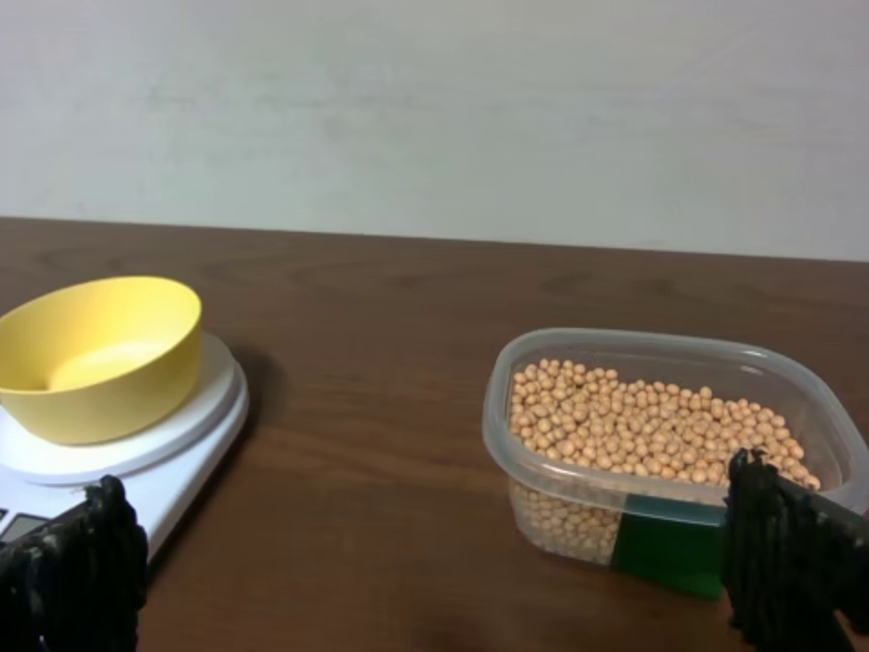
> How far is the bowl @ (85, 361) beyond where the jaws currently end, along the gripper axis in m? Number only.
0.247
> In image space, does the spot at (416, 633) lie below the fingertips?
yes
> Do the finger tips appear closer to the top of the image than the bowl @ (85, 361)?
no
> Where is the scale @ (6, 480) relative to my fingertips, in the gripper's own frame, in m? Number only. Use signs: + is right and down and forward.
[-0.218, 0.132, 0.172]
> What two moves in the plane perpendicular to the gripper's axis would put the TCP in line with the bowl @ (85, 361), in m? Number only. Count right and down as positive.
[-0.207, 0.101]
